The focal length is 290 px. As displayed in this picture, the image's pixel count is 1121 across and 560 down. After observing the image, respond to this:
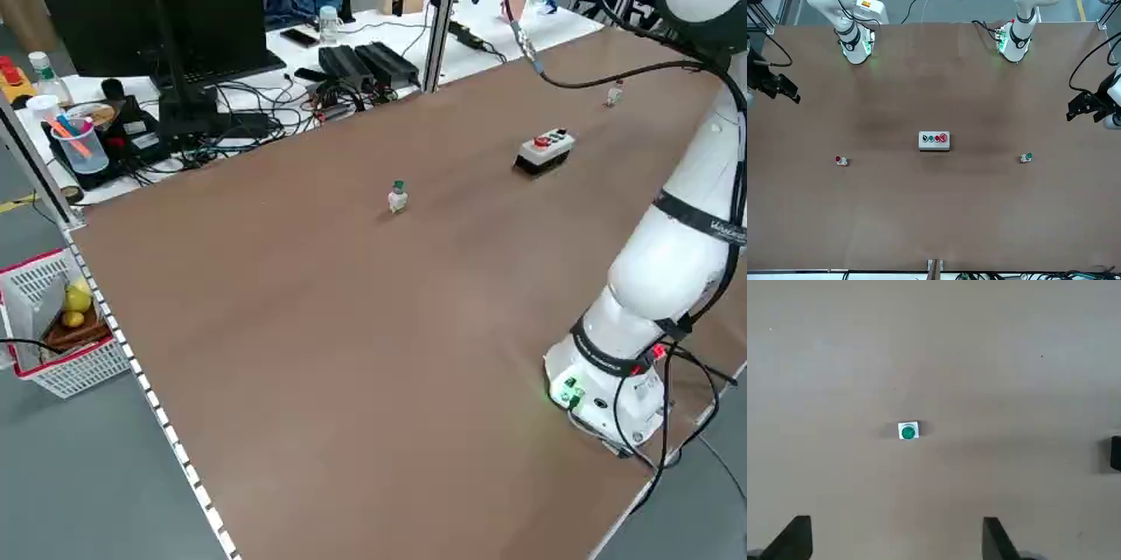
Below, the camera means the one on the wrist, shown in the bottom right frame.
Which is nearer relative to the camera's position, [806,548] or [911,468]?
[806,548]

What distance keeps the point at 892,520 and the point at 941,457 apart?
17.0cm

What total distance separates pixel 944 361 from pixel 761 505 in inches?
19.18

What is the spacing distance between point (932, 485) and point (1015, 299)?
0.403 meters

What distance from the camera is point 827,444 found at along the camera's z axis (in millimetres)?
585

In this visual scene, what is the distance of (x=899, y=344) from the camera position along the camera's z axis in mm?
573

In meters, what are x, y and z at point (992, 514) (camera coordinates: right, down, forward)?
(0.124, 0.203, 0.628)

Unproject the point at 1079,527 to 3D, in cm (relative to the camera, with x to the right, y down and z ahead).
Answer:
(31.4, 23.2, 64.5)

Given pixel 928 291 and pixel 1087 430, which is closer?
pixel 928 291

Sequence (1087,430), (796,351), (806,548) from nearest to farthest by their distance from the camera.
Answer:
(806,548), (796,351), (1087,430)

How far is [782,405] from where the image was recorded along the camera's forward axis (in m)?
0.569

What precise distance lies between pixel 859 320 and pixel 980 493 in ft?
1.400

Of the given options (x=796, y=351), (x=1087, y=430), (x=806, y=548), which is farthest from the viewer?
(x=1087, y=430)

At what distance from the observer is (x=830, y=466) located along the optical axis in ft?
1.937

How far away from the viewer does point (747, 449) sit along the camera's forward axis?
57.4 cm

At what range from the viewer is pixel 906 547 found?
2.044 feet

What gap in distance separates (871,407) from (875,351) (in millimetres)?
112

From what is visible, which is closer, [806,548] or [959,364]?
[806,548]

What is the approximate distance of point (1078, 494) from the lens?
2.087 feet

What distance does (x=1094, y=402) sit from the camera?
615mm

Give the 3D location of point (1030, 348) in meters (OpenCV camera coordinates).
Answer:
(0.188, -0.141, 0.592)

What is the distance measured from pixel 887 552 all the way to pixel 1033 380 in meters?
0.474

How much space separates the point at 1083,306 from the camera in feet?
1.935
